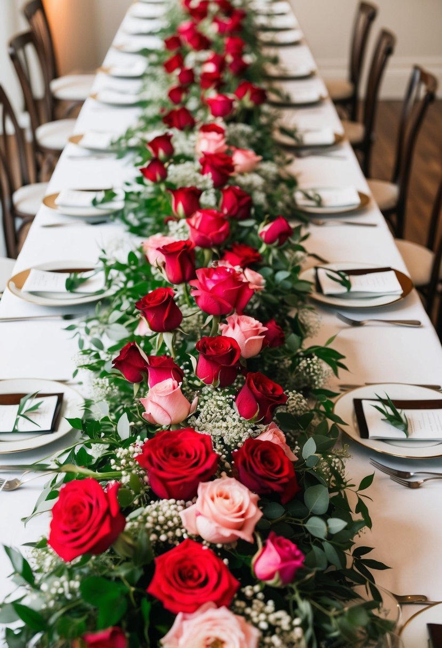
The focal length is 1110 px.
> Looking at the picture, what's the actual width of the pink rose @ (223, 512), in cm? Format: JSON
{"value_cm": 10.7}
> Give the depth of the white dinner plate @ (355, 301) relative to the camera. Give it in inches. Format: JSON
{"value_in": 94.1}
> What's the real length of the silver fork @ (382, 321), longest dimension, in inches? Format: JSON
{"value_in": 7.1}
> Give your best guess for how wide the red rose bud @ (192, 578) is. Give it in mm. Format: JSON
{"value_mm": 112}
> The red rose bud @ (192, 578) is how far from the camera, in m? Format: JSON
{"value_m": 1.486}
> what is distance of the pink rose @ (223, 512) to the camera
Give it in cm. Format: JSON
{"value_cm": 154.0}
